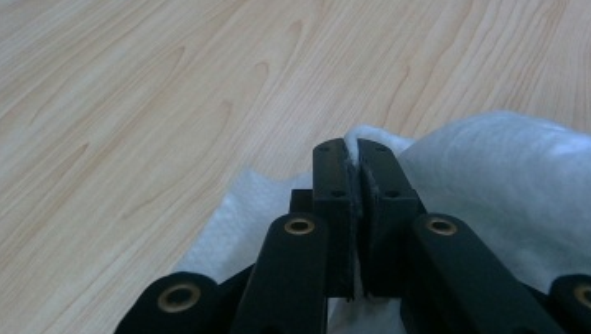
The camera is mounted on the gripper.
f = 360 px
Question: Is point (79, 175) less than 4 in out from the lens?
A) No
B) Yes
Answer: A

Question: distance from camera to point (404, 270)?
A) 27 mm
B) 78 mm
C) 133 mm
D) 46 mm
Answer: B

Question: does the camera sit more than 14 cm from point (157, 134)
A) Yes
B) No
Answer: A

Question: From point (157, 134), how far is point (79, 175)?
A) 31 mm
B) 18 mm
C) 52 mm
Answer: C

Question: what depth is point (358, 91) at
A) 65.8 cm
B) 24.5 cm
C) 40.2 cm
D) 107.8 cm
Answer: B

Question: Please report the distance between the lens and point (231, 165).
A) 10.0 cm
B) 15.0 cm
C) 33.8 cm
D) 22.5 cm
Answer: D

